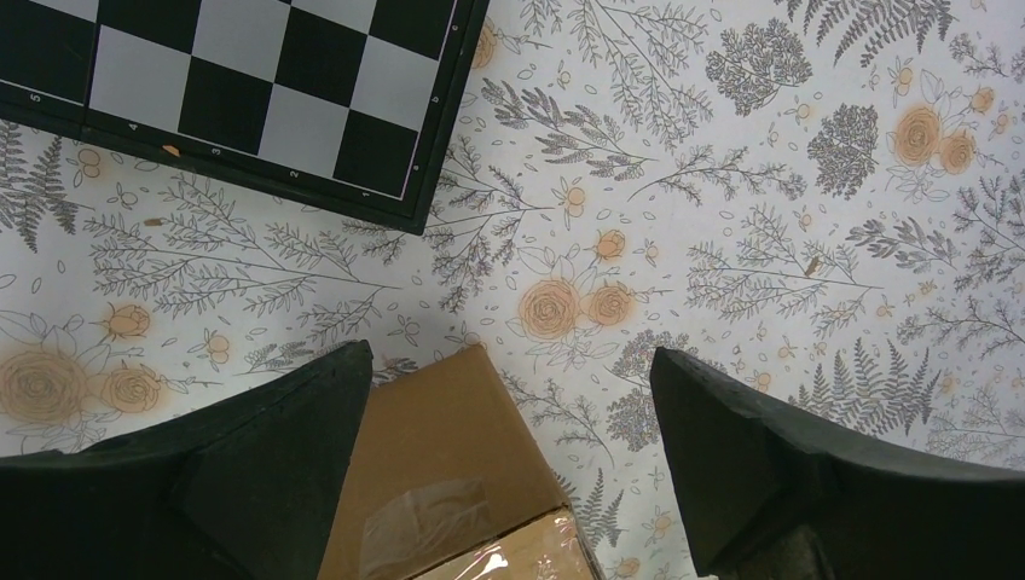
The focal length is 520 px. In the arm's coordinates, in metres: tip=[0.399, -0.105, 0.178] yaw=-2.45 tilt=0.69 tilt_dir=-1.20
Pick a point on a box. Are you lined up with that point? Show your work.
Box: at (453, 498)
Going straight down, the gripper lands at: (439, 266)
Offset right in the image ≈ -0.012 m, ignoring height (the point only appears right of the landing spot because of the viewpoint)
Offset up in the image ≈ -0.064 m
Image right, in the arm's axes = (cos(yaw), sin(yaw)) = (cos(-2.45), sin(-2.45)) = (-0.770, -0.638)
Image up, in the arm's axes = (-sin(yaw), cos(yaw)) = (0.638, -0.770)
Move = offset right · image right + offset up · image up = -0.012 · (-0.770, -0.638) + (-0.064) · (0.638, -0.770) = (-0.032, 0.057) m
New position = tip + move = (0.399, -0.105) + (-0.032, 0.057) = (0.367, -0.048) m
Distance to move = √((-0.032)² + 0.057²) = 0.065 m
Lined up (within 0.02 m)? 0.065 ≥ 0.02, so no
